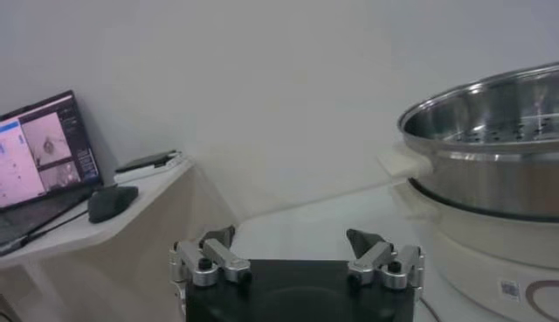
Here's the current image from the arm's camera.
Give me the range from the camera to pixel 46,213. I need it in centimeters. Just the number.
61.6
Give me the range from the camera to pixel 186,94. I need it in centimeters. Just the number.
69.6
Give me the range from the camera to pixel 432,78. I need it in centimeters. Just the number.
61.4
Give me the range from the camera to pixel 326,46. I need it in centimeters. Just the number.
62.2
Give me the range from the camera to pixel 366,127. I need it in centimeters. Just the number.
66.4
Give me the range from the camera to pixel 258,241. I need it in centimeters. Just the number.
65.4
